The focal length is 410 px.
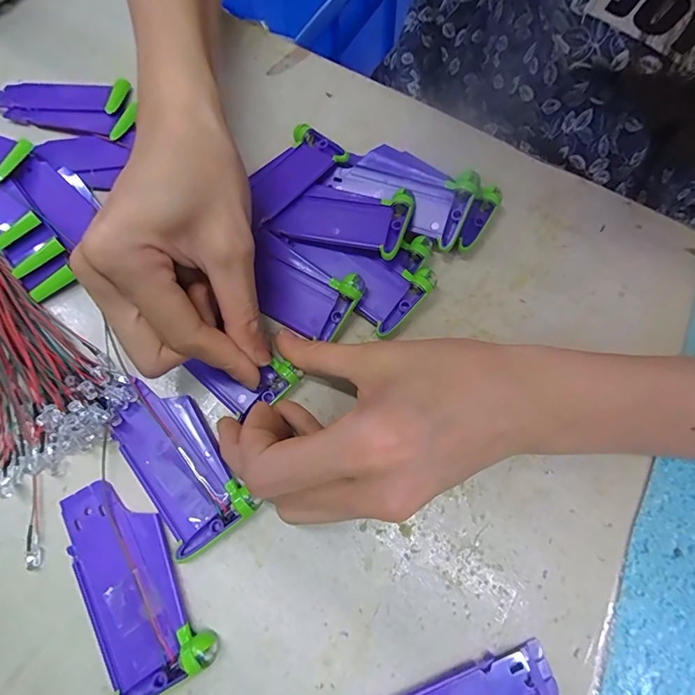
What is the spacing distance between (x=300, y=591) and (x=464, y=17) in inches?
18.01

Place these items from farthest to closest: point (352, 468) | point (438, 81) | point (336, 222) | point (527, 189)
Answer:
1. point (438, 81)
2. point (527, 189)
3. point (336, 222)
4. point (352, 468)

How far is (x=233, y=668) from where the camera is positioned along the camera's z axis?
172mm

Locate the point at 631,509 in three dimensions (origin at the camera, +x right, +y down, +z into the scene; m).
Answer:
(0.135, 0.077, 0.195)

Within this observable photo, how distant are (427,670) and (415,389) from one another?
0.12m

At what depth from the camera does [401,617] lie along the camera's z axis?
0.18 meters

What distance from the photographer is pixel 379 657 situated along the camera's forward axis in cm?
17.4

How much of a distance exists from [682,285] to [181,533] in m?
0.29

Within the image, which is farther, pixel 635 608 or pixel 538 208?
pixel 538 208

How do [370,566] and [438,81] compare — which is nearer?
[370,566]

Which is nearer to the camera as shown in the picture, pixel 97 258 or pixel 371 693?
pixel 97 258

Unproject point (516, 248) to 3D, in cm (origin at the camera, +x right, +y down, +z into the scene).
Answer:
(9.9, -5.8, 24.0)

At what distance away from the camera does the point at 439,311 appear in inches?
8.91

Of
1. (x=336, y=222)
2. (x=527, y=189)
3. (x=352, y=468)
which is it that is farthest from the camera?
(x=527, y=189)

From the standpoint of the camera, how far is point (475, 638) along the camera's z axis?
176 mm

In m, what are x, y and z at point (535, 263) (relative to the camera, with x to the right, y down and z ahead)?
(0.108, -0.049, 0.237)

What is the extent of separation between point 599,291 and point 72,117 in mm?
333

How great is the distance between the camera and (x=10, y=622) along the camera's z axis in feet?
0.57

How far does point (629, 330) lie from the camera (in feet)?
0.73

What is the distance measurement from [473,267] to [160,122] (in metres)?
0.17

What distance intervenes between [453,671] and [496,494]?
0.246 ft

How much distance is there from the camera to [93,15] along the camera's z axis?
0.30 m

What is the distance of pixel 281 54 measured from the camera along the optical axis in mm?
281
